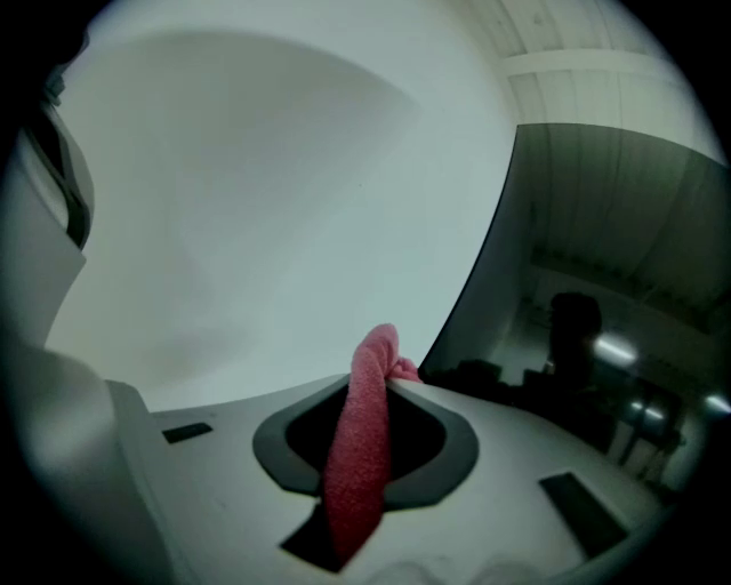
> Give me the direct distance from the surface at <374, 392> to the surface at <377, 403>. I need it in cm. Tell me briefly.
The estimated distance from the surface at <377, 403> to the surface at <374, 392> is 0.6 centimetres.
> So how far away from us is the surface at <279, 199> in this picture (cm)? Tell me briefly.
In camera coordinates, the surface at <279, 199> has a depth of 15.2 centimetres.
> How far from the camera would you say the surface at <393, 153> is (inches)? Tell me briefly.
Seen from the camera, the surface at <393, 153> lies at a depth of 7.5 inches.
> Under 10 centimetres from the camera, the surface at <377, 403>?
yep
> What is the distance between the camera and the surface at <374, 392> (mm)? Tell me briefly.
From the lens, the surface at <374, 392> is about 82 millimetres away.
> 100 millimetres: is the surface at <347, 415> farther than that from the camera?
nope
